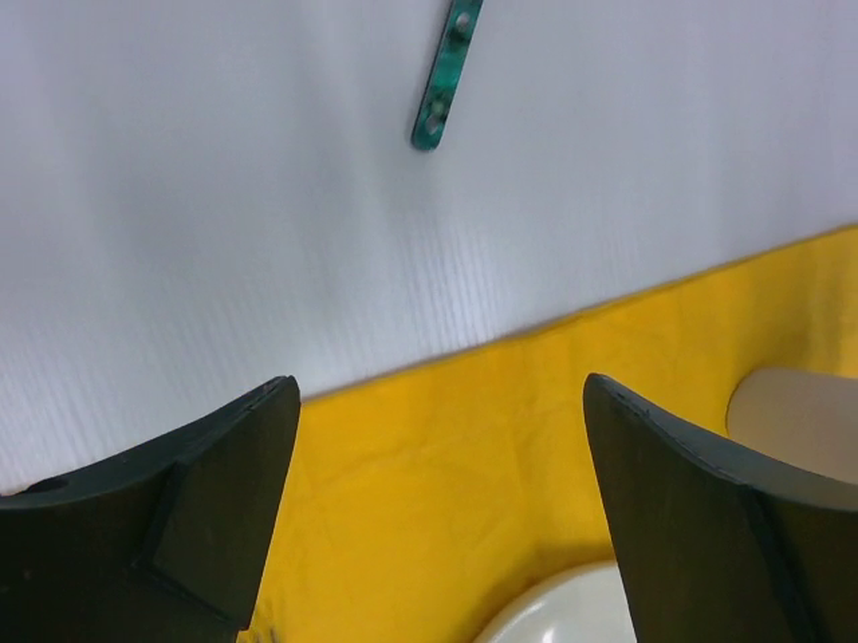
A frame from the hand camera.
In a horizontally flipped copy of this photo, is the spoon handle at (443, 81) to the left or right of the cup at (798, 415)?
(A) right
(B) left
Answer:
A
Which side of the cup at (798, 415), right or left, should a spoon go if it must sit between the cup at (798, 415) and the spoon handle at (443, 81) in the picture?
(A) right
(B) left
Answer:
B
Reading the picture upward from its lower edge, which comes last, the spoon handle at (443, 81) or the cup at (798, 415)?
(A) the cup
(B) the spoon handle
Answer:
B
